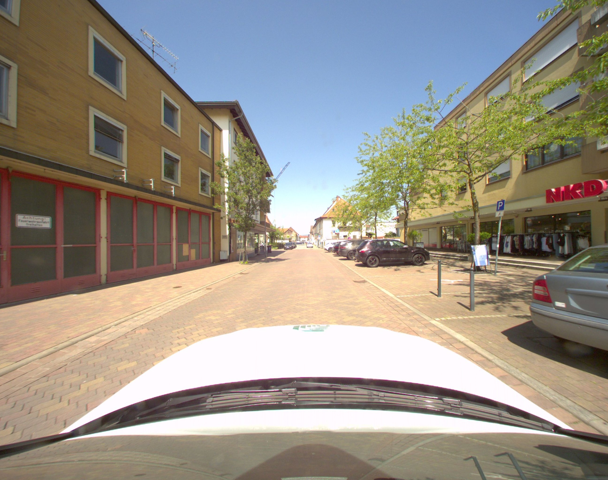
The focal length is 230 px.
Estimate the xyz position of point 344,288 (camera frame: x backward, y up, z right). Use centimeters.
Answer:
(-768, -165, 121)

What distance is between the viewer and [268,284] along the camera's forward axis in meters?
8.08

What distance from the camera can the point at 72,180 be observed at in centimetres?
739

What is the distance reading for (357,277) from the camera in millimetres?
9990

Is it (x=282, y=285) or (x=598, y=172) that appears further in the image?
(x=598, y=172)

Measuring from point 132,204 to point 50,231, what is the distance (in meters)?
3.04

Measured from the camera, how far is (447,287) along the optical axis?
7110 millimetres

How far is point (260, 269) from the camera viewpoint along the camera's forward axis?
1350 cm

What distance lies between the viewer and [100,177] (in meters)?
7.70

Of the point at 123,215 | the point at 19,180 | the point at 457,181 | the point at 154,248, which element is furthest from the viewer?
the point at 457,181

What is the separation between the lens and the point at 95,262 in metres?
8.10

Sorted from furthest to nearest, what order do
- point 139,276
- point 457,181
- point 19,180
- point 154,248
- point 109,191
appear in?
point 457,181 → point 154,248 → point 139,276 → point 109,191 → point 19,180

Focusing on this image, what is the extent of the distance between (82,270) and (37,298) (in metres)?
1.41

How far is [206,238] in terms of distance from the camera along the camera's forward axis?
606 inches

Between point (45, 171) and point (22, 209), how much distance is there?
1222mm

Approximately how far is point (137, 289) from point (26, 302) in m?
2.33

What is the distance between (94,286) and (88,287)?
8.3 inches

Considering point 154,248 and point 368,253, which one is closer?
point 154,248

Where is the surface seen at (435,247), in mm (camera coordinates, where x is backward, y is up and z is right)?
(-24165, -932, 13544)

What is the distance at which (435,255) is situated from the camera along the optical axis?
17.7 meters

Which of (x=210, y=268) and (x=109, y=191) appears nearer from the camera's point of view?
(x=109, y=191)

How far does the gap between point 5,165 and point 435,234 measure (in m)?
28.1

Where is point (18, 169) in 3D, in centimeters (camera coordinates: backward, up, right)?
(-612, 183, -778)
